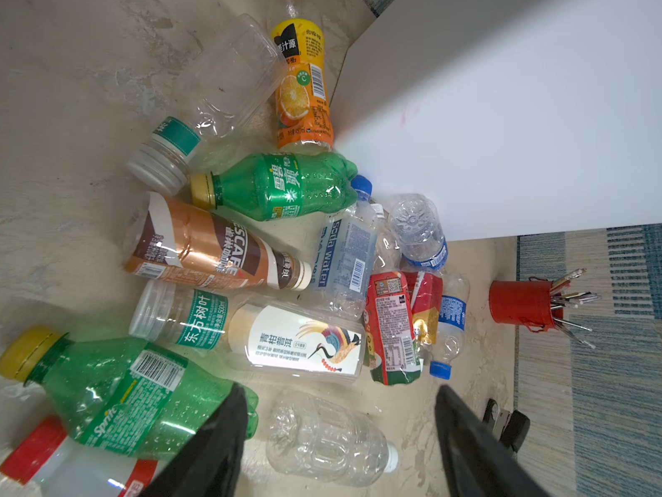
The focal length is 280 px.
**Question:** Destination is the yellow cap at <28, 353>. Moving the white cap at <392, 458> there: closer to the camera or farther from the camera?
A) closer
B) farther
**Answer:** A)

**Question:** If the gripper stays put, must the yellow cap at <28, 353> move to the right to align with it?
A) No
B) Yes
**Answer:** B)

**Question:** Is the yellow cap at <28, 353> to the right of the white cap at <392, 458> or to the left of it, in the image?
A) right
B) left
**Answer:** B)

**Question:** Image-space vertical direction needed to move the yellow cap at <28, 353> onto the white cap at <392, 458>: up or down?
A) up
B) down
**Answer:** B)

